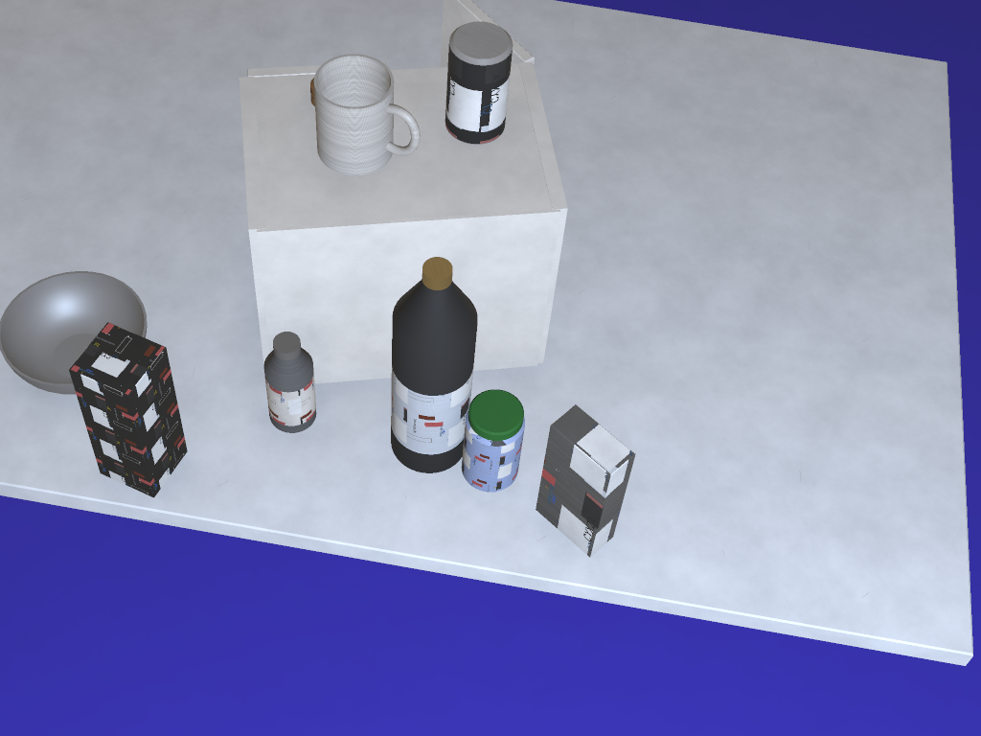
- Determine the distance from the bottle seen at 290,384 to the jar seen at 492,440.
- Approx. 23 cm.
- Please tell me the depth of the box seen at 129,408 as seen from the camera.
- Approx. 143 cm.
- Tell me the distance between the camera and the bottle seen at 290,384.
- Approx. 155 cm.
